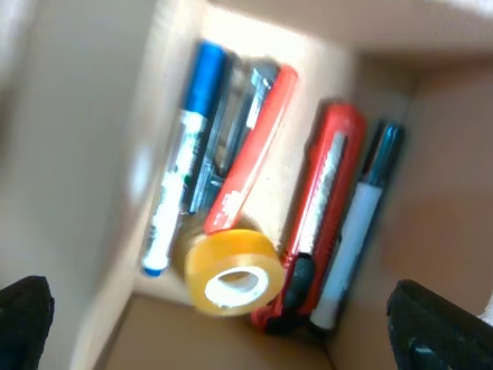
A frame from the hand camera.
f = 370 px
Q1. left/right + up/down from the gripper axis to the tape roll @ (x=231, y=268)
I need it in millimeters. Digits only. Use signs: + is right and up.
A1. [9, -68]

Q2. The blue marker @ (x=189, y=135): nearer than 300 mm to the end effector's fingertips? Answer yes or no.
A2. Yes.

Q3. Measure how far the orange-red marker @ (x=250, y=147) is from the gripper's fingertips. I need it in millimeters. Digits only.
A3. 120

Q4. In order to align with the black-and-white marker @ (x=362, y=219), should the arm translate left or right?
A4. right

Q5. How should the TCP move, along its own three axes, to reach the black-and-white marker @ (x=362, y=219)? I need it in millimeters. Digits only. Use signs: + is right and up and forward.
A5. [86, -48, 107]

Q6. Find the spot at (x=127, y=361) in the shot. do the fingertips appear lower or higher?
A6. Higher.

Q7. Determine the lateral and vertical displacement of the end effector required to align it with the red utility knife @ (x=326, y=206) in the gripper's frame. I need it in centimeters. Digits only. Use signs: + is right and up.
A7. [6.5, -4.3]

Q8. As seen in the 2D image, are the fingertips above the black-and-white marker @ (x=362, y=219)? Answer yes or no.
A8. No.

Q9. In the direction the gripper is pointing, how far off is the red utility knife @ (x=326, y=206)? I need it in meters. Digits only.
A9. 0.113

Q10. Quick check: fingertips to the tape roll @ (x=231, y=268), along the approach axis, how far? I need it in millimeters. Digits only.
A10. 89

